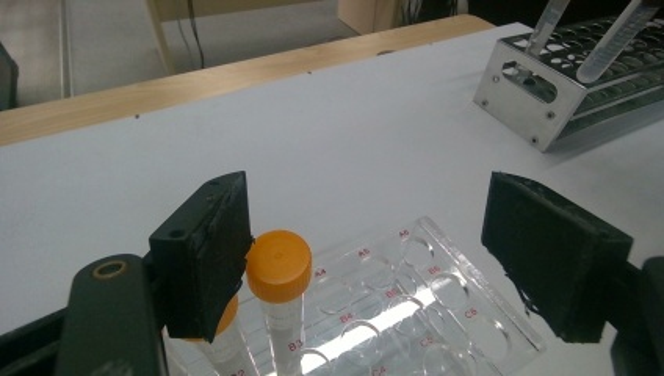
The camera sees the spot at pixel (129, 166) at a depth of 30 cm.
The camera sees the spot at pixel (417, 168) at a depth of 31 cm.
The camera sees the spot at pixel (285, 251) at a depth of 11 cm.
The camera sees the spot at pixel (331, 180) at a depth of 30 cm.
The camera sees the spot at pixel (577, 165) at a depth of 33 cm.
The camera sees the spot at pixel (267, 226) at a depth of 26 cm.
